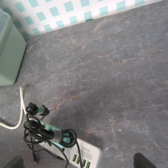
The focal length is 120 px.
Input: Quick one: fingertip distance to the white power strip at 87,155? In cm, please. Leave out the unit.
Output: 15.9
